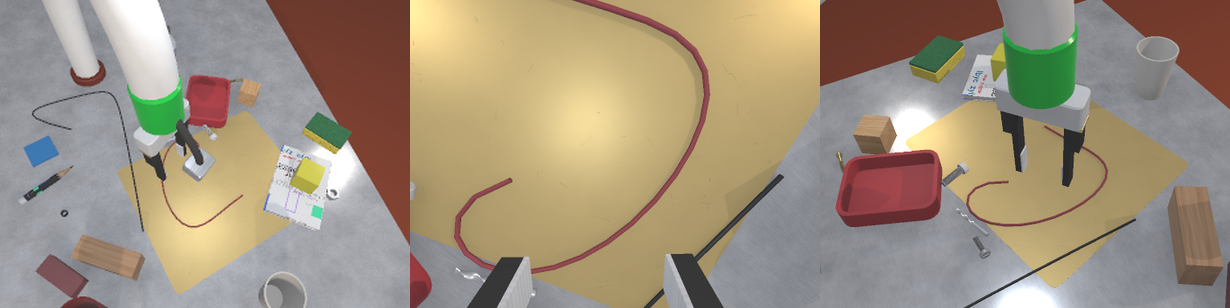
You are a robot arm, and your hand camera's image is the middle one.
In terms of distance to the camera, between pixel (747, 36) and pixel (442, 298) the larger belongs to pixel (442, 298).
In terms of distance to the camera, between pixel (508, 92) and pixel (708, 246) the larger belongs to pixel (708, 246).
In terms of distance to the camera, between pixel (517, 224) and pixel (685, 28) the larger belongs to pixel (517, 224).
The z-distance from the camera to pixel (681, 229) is 15.9 cm.
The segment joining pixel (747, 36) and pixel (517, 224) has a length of 20.5 cm.
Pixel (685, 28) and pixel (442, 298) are 27.5 cm apart.
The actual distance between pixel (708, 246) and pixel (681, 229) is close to 2.5 cm.
